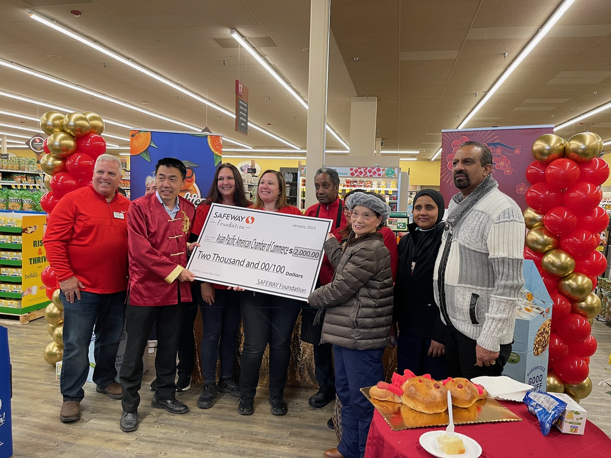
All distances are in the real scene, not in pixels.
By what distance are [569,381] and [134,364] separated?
11.2ft

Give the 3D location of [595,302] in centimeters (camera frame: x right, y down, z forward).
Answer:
(241, 61, 344)

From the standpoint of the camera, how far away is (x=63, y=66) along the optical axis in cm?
909

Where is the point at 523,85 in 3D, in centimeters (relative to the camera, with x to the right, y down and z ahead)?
(489, -323, 927)

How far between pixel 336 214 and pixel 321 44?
1815mm

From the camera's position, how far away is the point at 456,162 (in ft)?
6.56

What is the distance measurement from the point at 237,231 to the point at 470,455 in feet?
6.81

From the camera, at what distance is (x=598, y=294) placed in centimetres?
644

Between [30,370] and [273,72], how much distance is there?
7159 millimetres

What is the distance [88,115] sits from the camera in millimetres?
3725

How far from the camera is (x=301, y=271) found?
2711 mm

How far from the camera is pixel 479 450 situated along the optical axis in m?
1.23

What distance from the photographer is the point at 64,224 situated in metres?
2.79

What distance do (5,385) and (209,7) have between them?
5.45m

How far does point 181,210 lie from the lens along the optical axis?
2.93m

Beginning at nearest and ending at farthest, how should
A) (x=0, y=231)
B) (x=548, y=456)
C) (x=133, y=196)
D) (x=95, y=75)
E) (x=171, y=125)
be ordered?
1. (x=548, y=456)
2. (x=133, y=196)
3. (x=0, y=231)
4. (x=95, y=75)
5. (x=171, y=125)

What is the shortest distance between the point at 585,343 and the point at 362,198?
2.59 m

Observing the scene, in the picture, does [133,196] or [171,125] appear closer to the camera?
[133,196]

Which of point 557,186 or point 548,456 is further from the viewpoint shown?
point 557,186

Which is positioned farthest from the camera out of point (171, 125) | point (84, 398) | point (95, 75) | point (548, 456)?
point (171, 125)

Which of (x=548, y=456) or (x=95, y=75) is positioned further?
(x=95, y=75)

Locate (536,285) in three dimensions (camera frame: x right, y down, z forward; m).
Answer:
(1.67, 0.41, 2.99)

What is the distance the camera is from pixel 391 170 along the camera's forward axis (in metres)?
7.57
